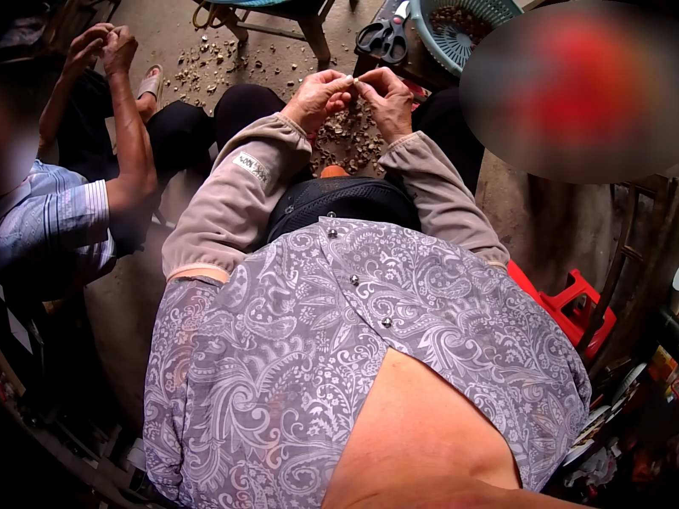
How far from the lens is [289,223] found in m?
0.335

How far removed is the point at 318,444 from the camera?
131 millimetres

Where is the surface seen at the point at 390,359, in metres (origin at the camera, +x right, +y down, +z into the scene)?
(0.039, 0.081, 0.188)

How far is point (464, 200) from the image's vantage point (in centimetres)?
33.7

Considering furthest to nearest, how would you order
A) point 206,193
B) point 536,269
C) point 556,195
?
point 536,269, point 556,195, point 206,193

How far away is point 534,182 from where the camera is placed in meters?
0.791

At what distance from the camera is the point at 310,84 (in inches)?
13.06

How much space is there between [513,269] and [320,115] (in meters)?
0.689

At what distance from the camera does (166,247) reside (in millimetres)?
260

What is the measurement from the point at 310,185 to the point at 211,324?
26.0 centimetres

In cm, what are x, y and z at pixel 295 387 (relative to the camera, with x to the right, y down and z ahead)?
(-2.9, 8.8, 15.6)

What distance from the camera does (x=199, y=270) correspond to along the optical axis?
24.6 centimetres

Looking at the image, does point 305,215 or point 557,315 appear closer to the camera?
point 305,215

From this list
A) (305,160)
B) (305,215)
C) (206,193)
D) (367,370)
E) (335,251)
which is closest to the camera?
(367,370)

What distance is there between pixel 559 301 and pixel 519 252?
369mm

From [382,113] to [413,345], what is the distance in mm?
315

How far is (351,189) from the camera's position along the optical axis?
1.088 feet

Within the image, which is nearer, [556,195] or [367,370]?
[367,370]

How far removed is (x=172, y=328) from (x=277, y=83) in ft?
2.609

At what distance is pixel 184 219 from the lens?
281 mm

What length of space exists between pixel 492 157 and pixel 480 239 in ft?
2.239

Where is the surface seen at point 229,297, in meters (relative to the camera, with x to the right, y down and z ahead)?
(-0.088, 0.034, 0.195)
